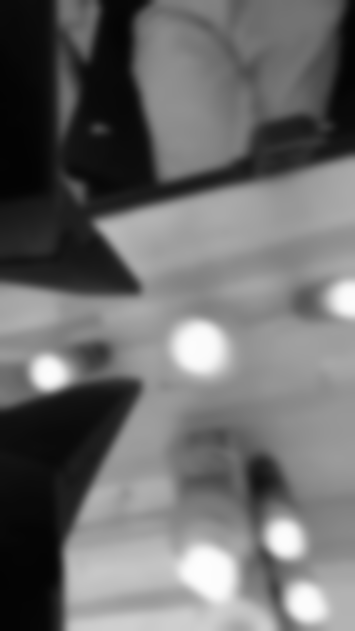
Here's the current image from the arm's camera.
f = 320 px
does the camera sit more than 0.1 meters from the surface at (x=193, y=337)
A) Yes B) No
A)
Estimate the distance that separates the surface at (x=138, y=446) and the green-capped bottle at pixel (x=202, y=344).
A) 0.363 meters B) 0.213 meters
B)
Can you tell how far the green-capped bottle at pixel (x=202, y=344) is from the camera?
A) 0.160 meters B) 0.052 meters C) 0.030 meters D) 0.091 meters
A)
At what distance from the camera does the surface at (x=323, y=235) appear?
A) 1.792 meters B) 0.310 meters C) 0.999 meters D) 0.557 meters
B)
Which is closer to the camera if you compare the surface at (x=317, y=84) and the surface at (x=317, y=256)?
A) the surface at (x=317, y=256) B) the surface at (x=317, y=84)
A)
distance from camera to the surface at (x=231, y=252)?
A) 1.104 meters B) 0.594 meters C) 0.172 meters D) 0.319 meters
D)
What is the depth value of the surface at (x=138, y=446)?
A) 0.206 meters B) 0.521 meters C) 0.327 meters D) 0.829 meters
C)
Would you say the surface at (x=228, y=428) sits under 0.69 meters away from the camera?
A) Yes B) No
A)
